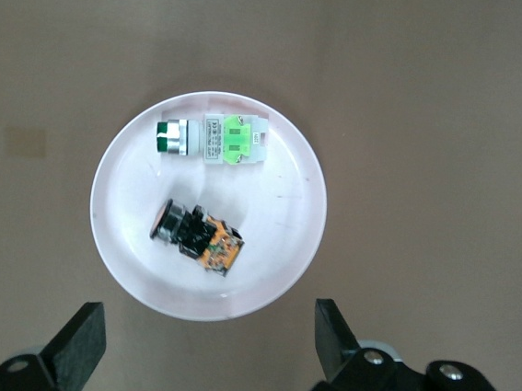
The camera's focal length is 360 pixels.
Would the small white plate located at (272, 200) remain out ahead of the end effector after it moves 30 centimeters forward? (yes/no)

No

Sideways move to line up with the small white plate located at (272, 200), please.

1.7 inches to the right

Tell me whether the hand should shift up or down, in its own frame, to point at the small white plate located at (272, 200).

Up

